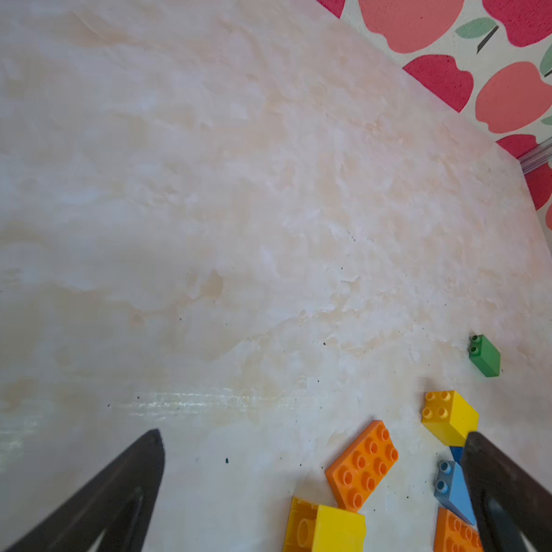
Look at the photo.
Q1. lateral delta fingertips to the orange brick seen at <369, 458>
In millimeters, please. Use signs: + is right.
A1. 44

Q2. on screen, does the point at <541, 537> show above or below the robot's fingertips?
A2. below

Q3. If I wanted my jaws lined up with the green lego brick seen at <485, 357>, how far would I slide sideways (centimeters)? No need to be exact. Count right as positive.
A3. 21

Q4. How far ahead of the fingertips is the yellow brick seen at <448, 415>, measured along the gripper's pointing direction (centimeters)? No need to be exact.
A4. 13

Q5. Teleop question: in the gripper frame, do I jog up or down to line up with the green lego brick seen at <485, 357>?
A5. down

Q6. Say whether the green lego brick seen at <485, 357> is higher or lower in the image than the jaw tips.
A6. higher

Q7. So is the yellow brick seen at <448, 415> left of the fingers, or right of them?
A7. right

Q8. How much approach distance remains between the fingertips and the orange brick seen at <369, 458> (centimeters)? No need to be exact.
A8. 9

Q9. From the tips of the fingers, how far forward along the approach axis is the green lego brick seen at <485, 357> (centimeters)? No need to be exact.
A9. 22

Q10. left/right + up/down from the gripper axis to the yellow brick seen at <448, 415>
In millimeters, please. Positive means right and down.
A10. 124, 148

